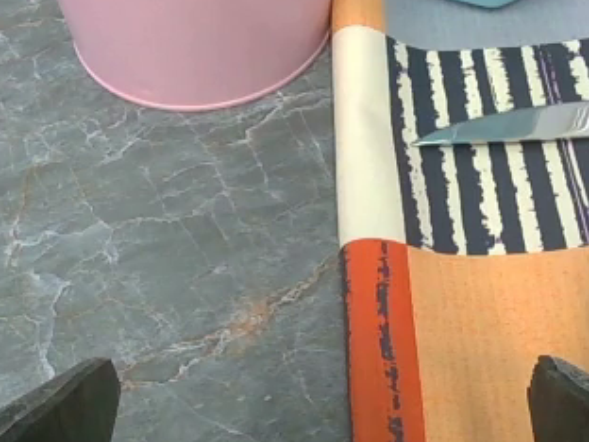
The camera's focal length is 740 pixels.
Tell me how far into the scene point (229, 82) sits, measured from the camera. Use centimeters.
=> approx. 26.9 cm
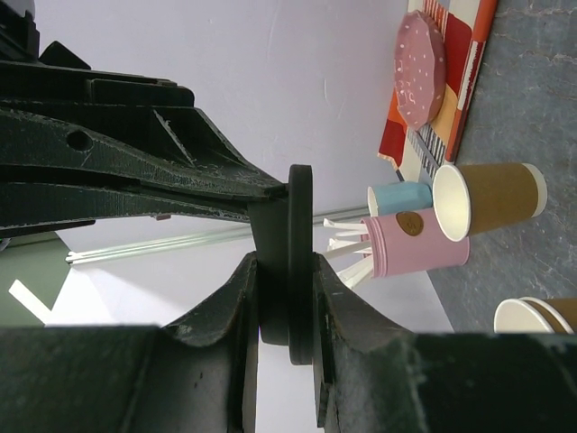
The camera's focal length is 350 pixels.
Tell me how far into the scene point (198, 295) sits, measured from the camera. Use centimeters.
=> approx. 86.6 cm
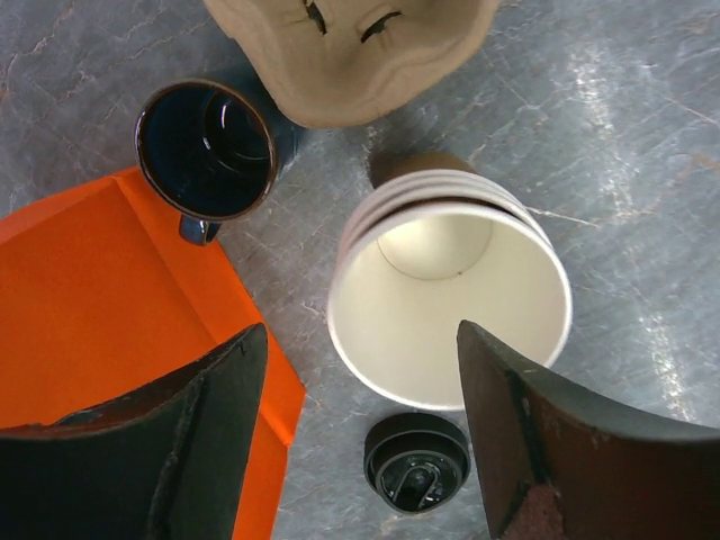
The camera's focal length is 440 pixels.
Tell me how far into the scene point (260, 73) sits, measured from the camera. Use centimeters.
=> approx. 17.9 cm
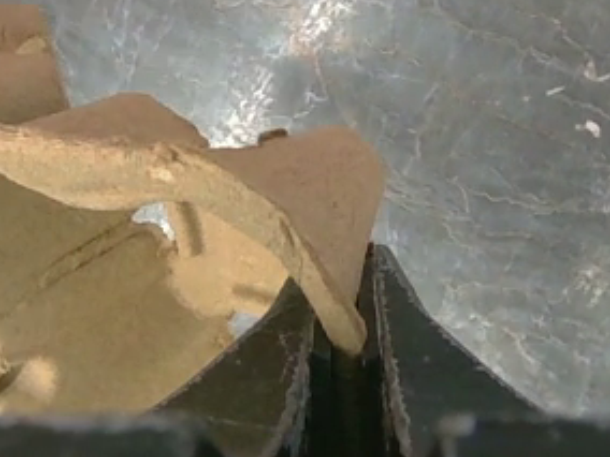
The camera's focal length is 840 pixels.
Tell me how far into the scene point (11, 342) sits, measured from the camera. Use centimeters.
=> approx. 16.6 cm
